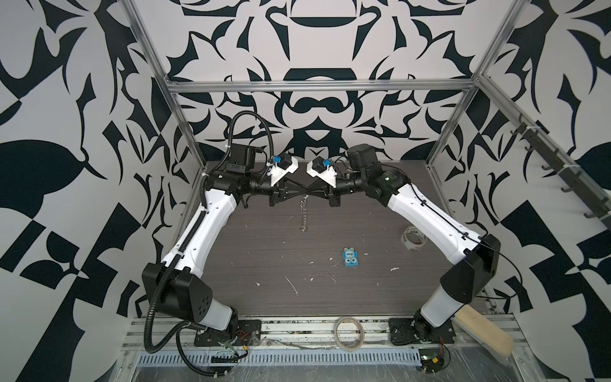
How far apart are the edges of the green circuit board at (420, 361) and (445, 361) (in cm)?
7.2
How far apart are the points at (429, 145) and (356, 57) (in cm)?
60.4
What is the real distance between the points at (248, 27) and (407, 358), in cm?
115.2
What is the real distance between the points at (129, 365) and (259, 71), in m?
1.03
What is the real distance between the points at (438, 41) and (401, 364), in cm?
104.9
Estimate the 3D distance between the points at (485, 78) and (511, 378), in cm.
97.2
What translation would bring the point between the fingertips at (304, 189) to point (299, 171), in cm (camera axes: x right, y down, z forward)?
-1.2, -4.7, -8.5
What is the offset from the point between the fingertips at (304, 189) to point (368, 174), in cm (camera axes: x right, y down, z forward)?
15.8, -3.7, -10.5
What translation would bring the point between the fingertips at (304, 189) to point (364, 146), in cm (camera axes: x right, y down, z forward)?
14.8, -10.8, -10.3
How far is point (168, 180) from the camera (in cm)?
98.0
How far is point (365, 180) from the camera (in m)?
0.59
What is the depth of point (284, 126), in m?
1.12
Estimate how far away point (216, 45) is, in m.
0.84
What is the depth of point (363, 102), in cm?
103.4
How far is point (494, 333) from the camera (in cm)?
72.6
